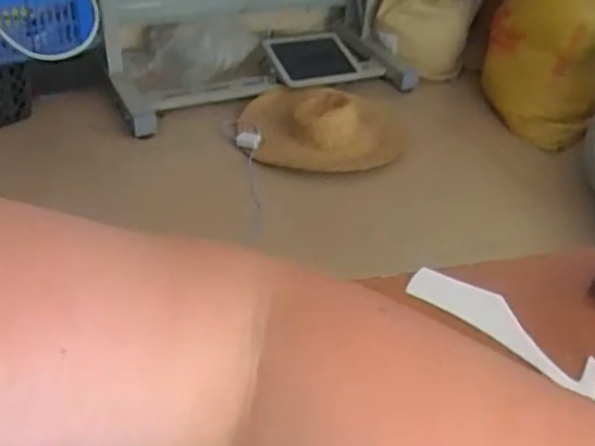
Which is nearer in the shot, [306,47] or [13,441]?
[13,441]

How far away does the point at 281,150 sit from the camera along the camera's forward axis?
1534 millimetres

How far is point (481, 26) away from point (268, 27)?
650 mm

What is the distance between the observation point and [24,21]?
4.298 feet

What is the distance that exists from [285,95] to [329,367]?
1.467 meters

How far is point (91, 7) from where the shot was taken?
4.236ft

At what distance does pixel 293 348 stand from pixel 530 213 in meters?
1.470

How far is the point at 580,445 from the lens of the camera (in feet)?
0.742

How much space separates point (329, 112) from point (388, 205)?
26.9cm

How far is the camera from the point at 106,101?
4.986 feet

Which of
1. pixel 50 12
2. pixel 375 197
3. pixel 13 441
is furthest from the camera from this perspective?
pixel 375 197

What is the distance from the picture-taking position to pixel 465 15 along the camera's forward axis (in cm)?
188.7

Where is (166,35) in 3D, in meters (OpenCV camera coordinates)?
(-0.371, -0.540, 1.858)

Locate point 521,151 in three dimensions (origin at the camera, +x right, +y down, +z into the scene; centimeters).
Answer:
(59.6, -18.9, 167.2)

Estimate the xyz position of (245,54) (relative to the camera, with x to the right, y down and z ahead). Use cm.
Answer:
(-13.8, -45.7, 174.6)

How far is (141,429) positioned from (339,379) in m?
0.073

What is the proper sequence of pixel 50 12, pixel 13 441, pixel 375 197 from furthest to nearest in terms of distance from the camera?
pixel 375 197
pixel 50 12
pixel 13 441

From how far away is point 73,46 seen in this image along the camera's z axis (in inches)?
53.57

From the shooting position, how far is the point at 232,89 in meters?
1.692

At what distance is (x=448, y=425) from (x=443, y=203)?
1385 mm

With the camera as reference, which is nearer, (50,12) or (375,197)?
(50,12)

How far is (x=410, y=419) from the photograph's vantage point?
235 millimetres
